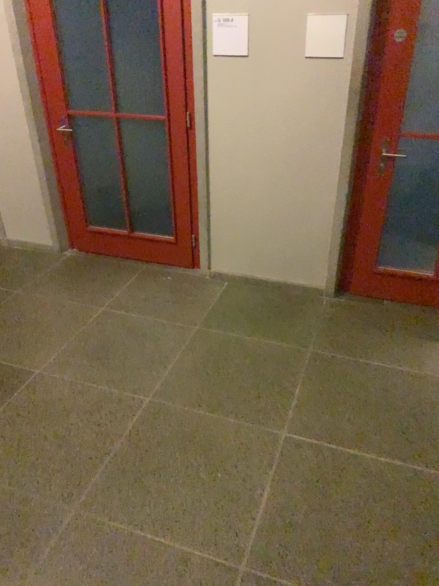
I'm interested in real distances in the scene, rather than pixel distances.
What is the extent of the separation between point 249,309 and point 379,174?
118 cm

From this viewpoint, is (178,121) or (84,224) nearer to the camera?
(178,121)

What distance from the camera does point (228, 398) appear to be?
2.55 m

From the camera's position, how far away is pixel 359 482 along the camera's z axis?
6.86ft

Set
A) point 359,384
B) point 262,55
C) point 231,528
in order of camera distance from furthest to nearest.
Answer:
point 262,55
point 359,384
point 231,528

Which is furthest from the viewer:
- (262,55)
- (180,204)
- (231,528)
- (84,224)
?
(84,224)

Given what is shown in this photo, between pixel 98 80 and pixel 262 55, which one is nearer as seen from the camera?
pixel 262 55

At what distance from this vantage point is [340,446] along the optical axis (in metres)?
2.26

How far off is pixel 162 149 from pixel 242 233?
0.80 metres

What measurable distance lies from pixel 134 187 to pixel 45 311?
1.10 metres

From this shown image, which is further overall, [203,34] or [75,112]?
[75,112]

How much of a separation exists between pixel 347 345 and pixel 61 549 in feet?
6.02

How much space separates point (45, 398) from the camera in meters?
2.56

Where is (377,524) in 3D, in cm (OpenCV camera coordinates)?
(63, 94, 193)

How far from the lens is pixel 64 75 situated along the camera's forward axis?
374cm

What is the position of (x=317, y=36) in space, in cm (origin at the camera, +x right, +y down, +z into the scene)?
(54, -136, 266)

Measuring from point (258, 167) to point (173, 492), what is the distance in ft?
6.60

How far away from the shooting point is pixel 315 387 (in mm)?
2604

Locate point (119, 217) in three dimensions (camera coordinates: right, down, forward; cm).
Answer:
(-79, -55, 388)

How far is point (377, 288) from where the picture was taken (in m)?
3.31

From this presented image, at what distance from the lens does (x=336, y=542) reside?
6.12 ft

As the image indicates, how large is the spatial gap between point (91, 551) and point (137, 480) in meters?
0.34

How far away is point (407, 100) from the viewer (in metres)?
2.73
